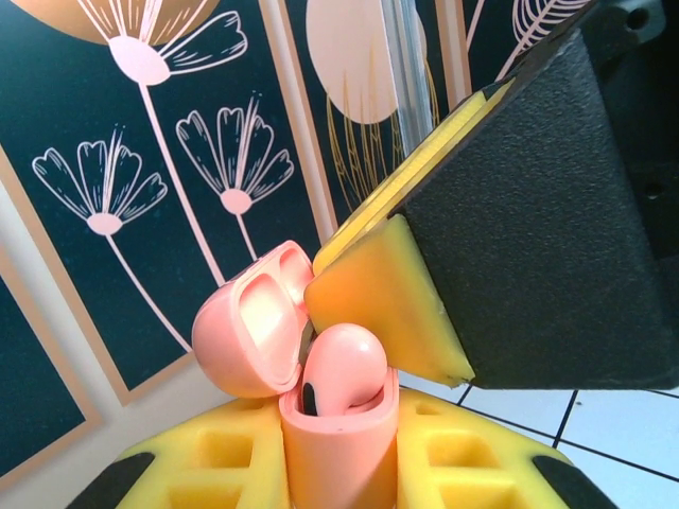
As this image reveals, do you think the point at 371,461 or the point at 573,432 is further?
the point at 573,432

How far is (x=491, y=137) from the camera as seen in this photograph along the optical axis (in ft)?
0.204

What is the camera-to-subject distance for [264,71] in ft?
1.676

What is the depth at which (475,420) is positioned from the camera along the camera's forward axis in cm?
7.4

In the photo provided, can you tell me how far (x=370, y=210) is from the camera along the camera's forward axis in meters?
0.111

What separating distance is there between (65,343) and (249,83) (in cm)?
34.0

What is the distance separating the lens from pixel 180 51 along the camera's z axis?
0.430 meters

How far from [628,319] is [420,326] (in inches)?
1.30

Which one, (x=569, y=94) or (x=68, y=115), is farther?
(x=68, y=115)

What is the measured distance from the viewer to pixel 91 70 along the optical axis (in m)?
0.372

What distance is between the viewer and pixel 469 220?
0.066m

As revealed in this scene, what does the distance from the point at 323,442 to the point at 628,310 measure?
5.3 centimetres

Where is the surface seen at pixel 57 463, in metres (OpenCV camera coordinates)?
(-0.255, 0.189, 0.379)

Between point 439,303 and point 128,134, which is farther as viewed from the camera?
point 128,134

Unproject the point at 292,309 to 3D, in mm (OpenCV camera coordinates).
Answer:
(-10, 11, 91)

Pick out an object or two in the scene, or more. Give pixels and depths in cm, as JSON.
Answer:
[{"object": "coral case", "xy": [340, 451], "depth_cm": 6.6}, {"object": "coral earbud", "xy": [345, 366], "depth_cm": 7.3}]

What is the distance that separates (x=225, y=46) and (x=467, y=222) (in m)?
0.486

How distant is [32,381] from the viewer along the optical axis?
1.178 ft
